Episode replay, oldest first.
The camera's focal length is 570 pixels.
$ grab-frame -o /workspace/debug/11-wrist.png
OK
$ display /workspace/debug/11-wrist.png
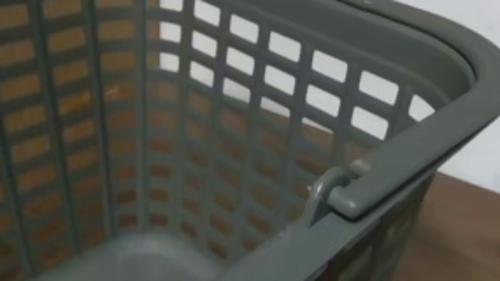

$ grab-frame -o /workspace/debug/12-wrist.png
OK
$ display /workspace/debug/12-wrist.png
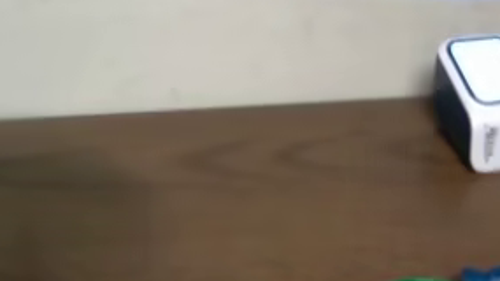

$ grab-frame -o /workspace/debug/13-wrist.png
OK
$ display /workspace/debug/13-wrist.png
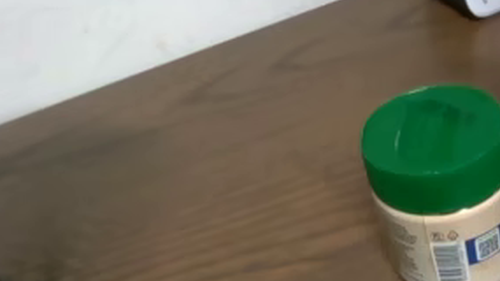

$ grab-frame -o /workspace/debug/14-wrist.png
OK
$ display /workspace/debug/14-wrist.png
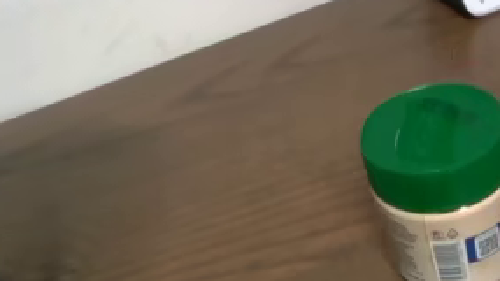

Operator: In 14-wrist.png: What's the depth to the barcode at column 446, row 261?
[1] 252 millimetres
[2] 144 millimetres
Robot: 1
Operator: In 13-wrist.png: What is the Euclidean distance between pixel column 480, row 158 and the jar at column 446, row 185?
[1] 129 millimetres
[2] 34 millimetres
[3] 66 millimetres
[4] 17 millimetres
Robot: 4
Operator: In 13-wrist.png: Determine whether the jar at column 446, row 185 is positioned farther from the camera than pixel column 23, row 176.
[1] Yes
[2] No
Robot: 2
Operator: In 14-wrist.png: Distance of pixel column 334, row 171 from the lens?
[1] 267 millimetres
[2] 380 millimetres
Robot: 2
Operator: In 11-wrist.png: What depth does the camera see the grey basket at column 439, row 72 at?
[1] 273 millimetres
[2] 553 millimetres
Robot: 1
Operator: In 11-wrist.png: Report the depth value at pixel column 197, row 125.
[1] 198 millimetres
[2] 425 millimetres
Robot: 2
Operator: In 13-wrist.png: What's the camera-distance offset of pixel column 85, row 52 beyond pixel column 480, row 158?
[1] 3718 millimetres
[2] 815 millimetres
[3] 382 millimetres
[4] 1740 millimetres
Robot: 3
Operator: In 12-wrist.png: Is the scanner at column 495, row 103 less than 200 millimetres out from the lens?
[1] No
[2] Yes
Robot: 1
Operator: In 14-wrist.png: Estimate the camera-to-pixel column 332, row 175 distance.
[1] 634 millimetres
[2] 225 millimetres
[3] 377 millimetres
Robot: 3
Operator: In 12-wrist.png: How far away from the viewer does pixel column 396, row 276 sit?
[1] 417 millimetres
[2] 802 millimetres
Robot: 1
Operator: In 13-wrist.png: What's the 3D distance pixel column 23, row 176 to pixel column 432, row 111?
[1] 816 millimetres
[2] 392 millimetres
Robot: 2
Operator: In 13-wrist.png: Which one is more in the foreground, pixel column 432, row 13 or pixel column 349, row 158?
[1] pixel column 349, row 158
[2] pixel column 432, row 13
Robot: 1
